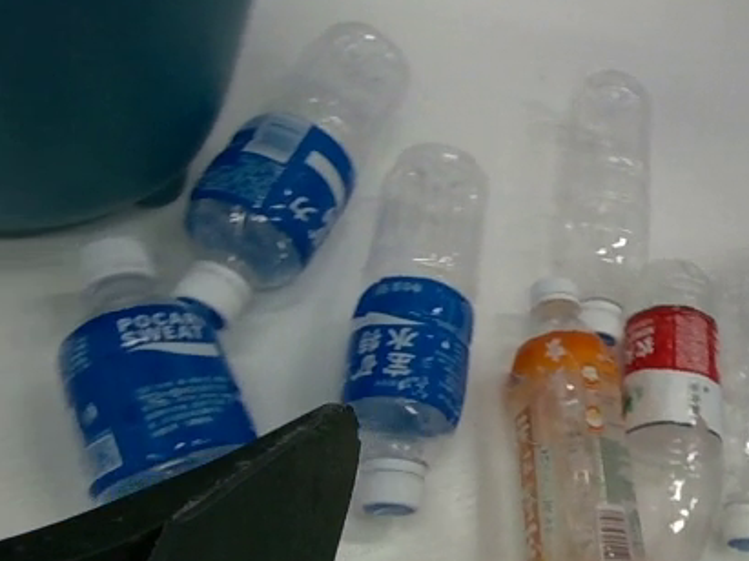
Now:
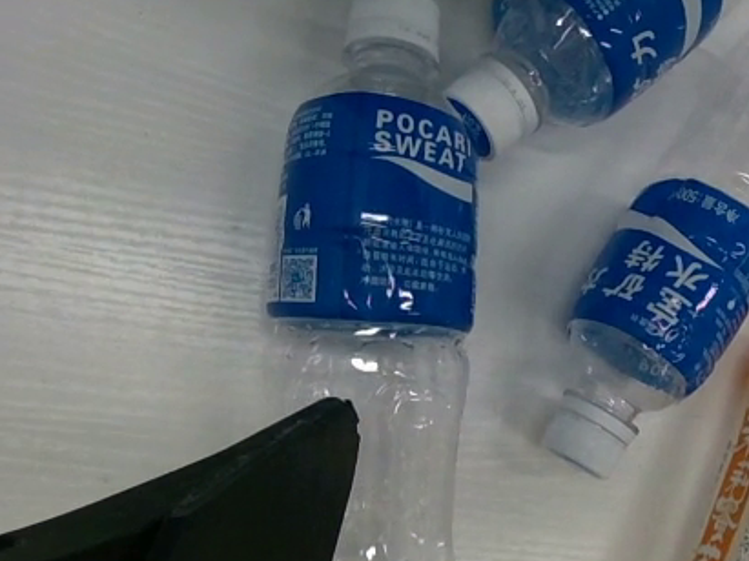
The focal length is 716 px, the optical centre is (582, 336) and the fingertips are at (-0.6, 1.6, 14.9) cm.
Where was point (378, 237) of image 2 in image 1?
[153, 401]
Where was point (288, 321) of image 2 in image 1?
[108, 491]
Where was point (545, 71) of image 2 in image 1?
[243, 253]
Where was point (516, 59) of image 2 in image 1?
[216, 253]
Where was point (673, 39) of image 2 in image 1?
[324, 195]
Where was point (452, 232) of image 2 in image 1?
[210, 378]
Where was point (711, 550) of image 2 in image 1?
[531, 528]
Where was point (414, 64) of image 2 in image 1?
[138, 285]
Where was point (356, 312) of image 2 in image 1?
[158, 459]
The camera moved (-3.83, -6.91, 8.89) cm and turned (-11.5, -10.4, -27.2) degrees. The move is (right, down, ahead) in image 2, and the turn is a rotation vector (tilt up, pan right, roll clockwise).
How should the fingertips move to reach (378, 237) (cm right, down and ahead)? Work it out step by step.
Same point in image 1: (153, 401)
Lens distortion: small
With the camera's turn undone = (153, 401) rotated by (11.5, 10.4, 27.2) degrees = (350, 99)
Shift in y = 99 - 237 = -138 px
Pixels from centre = 99 - 336 = -237 px
Depth = (focal length × move down - pixels from centre × move ahead) / shift = (716 × (-6.91) - (-237) × 8.89) / (-138) = (-4947.56 - (-2106.93)) / (-138) = -2840.63 / (-138) = 20.6 cm
Right of the camera = (x - centre x) × depth / focal length = (378 - 582) × 20.6 / 716 = -5.9 cm
Down from the camera = (y - centre y) × depth / focal length = (237 - 336) × 20.6 / 716 = -2.8 cm
Offset = (right, down, depth) - fingertips = (-5.9, -2.8, 20.6) - (-0.6, 1.6, 14.9) = (-5.3, -4.4, 5.7) cm
Between the fingers? no
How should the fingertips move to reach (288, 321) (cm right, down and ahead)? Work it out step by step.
Same point in image 1: (108, 491)
Lens distortion: small
With the camera's turn undone = (108, 491) rotated by (11.5, 10.4, 27.2) degrees = (286, 159)
Shift in y = 159 - 321 = -162 px
Pixels from centre = 159 - 336 = -177 px
Depth = (focal length × move down - pixels from centre × move ahead) / shift = (716 × (-6.91) - (-177) × 8.89) / (-162) = (-4947.56 - (-1573.53)) / (-162) = -3374.03 / (-162) = 20.8 cm
Right of the camera = (x - centre x) × depth / focal length = (288 - 582) × 20.8 / 716 = -8.5 cm
Down from the camera = (y - centre y) × depth / focal length = (321 - 336) × 20.8 / 716 = -0.4 cm
Offset = (right, down, depth) - fingertips = (-8.5, -0.4, 20.8) - (-0.6, 1.6, 14.9) = (-7.9, -2.0, 5.9) cm
Between the fingers? no
